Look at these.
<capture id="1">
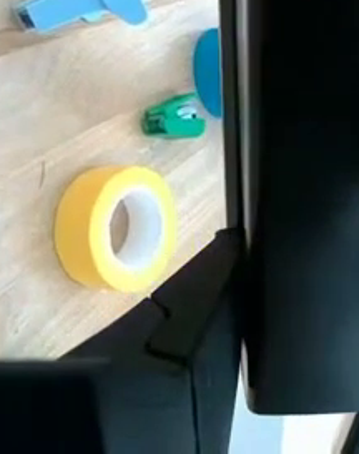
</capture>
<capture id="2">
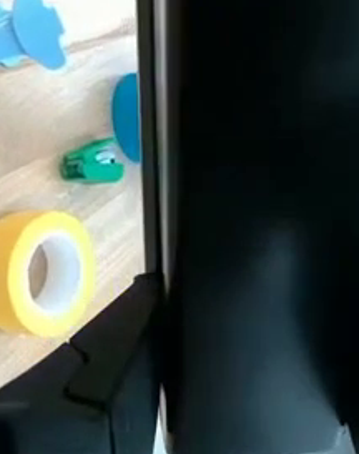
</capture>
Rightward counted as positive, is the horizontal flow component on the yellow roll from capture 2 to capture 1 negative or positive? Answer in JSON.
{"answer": "positive"}
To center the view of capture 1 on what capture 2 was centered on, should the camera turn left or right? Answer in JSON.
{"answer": "right"}
